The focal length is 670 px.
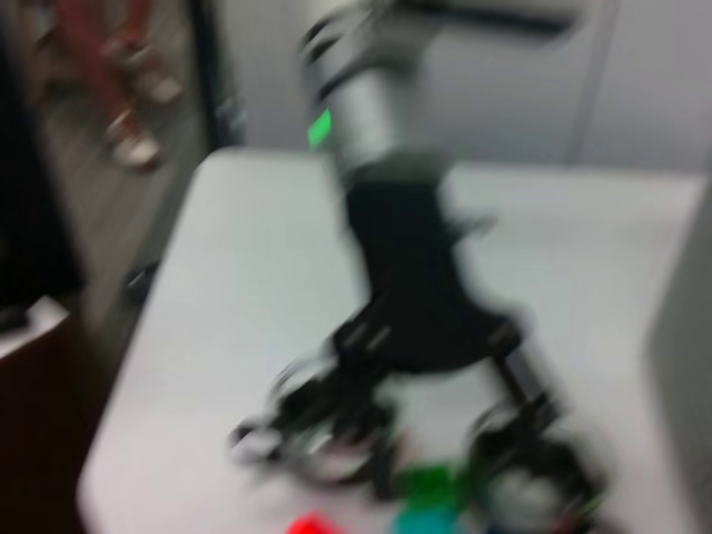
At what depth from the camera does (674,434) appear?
40.1cm

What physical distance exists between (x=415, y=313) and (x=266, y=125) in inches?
21.83

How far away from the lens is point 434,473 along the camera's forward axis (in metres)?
0.38

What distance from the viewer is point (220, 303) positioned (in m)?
0.51

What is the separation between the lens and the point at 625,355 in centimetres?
48.1

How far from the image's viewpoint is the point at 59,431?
799mm

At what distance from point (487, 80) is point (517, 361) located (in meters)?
0.47

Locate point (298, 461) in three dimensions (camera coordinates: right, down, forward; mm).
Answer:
(-35, 105, 373)

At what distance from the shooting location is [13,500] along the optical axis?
793mm

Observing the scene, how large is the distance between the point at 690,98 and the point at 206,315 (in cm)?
54.4

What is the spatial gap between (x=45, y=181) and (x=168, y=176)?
1.43m

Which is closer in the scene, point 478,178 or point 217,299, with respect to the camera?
point 217,299

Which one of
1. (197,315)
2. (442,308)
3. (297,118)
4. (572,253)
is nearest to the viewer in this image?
(442,308)

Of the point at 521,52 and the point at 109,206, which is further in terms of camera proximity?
the point at 109,206

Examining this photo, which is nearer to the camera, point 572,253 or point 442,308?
point 442,308

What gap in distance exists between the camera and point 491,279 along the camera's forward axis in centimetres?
54.1

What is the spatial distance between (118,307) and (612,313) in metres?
1.25

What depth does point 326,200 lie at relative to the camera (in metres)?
0.62

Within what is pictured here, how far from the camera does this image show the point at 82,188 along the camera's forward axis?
188.9cm

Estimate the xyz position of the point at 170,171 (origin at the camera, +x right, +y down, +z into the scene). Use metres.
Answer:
(-0.558, -0.289, 1.967)

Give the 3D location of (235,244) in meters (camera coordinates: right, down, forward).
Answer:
(-0.106, -0.023, 0.562)

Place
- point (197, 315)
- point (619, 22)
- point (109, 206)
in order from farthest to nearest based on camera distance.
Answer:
point (109, 206), point (619, 22), point (197, 315)

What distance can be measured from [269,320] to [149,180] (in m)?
1.56
